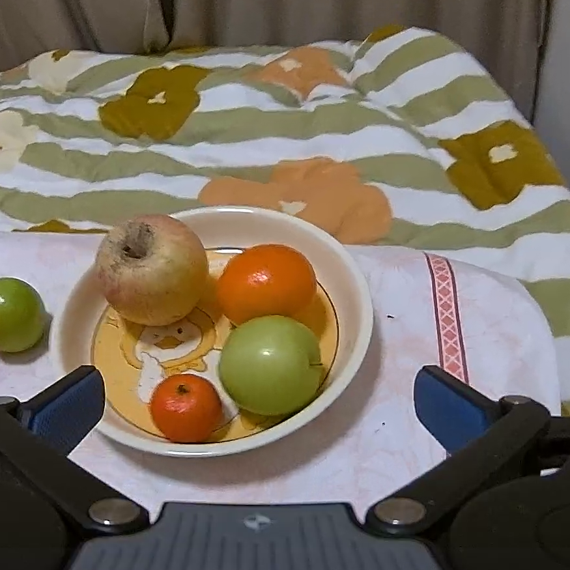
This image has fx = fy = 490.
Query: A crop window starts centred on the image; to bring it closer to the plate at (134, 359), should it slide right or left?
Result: left
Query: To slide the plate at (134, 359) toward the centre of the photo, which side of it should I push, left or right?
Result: left
